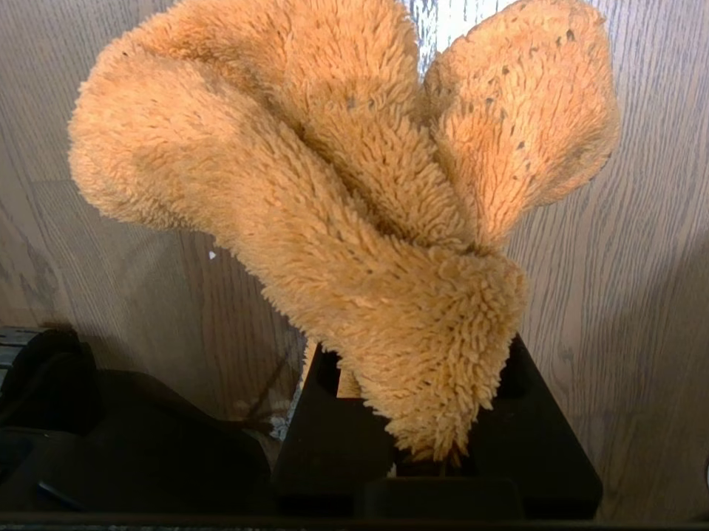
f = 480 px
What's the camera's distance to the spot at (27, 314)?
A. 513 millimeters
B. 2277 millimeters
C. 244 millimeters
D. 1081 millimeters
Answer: A.
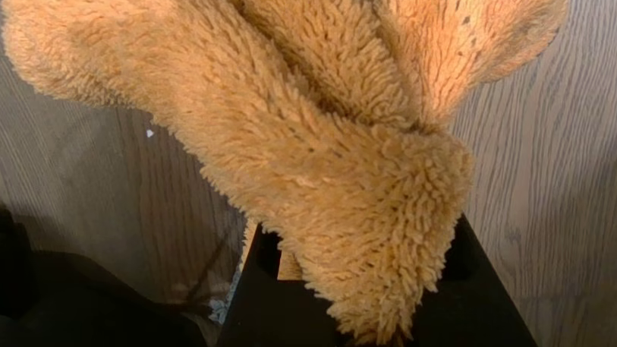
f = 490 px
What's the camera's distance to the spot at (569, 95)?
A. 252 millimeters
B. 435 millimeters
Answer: B.
